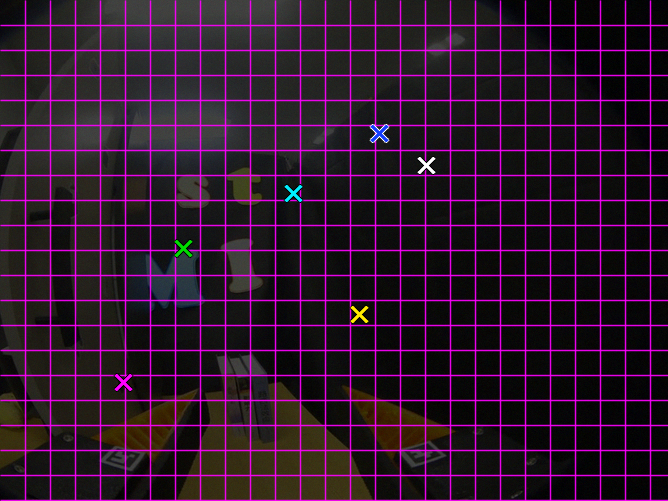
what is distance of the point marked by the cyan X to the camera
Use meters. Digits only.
1.388

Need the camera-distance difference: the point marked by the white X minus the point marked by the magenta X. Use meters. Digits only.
0.428

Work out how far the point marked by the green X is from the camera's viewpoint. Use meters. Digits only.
1.051

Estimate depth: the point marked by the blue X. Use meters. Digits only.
0.861

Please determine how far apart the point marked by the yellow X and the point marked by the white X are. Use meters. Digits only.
0.625

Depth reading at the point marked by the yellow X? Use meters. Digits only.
0.947

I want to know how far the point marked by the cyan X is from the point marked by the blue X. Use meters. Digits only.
0.673

